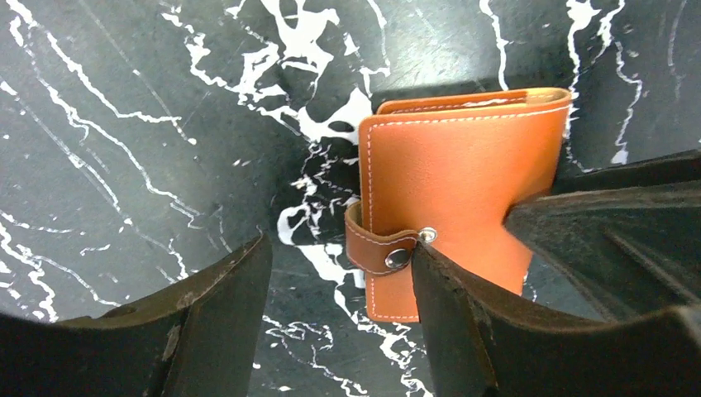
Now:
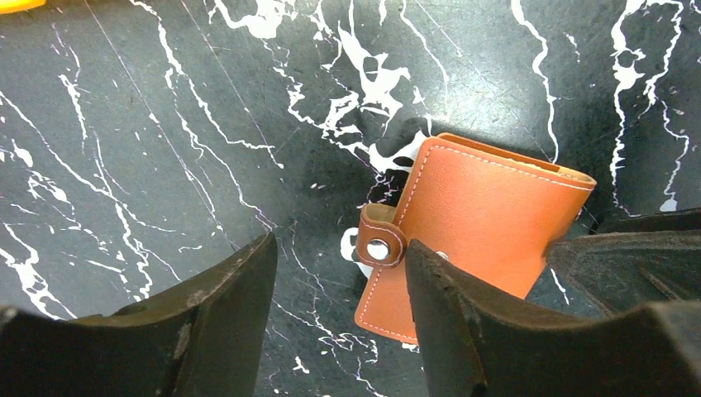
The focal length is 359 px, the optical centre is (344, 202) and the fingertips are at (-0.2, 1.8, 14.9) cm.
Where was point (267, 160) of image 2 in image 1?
[174, 136]
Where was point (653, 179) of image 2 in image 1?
[605, 129]
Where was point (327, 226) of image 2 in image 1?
[259, 208]
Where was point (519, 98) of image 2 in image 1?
[467, 44]
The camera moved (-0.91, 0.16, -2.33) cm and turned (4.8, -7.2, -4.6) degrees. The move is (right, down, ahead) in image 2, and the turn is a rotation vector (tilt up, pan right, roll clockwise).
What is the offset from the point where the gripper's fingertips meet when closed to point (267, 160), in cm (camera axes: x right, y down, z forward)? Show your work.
Match in image 1: (174, 136)
Lens distortion: small
Corrected for the turn = (174, 136) rotated by (-4.8, 7.2, 4.6) degrees = (232, 158)
Parallax in x = 232 - 267 = -35 px
Pixels from centre = 232 - 344 = -112 px
Depth = (focal length · move right - pixels from centre · move ahead) / parallax = (359 · (-0.91) - (-112) · (-2.33)) / (-35) = (-326.69 - 260.96) / (-35) = -587.65 / (-35) = 16.8 cm
Right of the camera = (x - centre x) · depth / focal length = (267 - 344) · 16.8 / 359 = -3.6 cm
Down from the camera = (y - centre y) · depth / focal length = (160 - 202) · 16.8 / 359 = -2.0 cm
Offset = (right, down, depth) - fingertips = (-3.6, -2.0, 16.8) - (-0.2, 1.8, 14.9) = (-3.4, -3.8, 1.9) cm
Is that point where the fingertips would close? no
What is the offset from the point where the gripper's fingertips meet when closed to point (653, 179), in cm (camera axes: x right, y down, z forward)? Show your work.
Match in image 1: (605, 129)
Lens distortion: small
Corrected for the turn = (605, 129) rotated by (-4.8, 7.2, 4.6) degrees = (682, 179)
Parallax in x = 682 - 653 = 29 px
Pixels from centre = 682 - 344 = 338 px
Depth = (focal length · move right - pixels from centre · move ahead) / parallax = (359 · (-0.91) - 338 · (-2.33)) / 29 = (-326.69 - (-787.54)) / 29 = 460.85 / 29 = 15.9 cm
Right of the camera ≈ 14.0 cm
Down from the camera ≈ -1.0 cm
Offset = (right, down, depth) - fingertips = (14.0, -1.0, 15.9) - (-0.2, 1.8, 14.9) = (14.2, -2.8, 1.0) cm
Is that point where the fingertips would close? no
